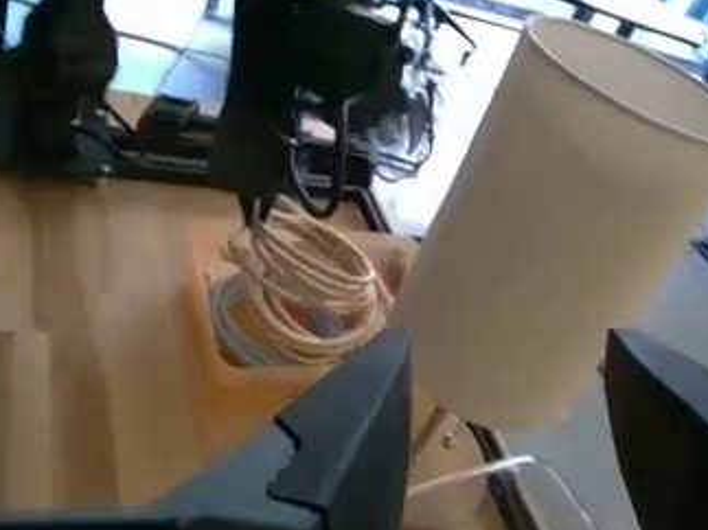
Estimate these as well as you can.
camera range to the spot at pixel [465, 511]: 60.6 cm
the spot at pixel [371, 445] camera distance: 7.6 cm
the spot at pixel [577, 228] observed depth: 39.2 cm
estimated 3D distance, the spot at pixel [176, 384] to the spot at pixel [60, 44]: 33.7 cm
depth to the spot at pixel [136, 487]: 56.8 cm
the spot at pixel [176, 384] camera range: 64.8 cm
Distance (the spot at pixel [577, 228], the spot at pixel [307, 377]): 32.1 cm
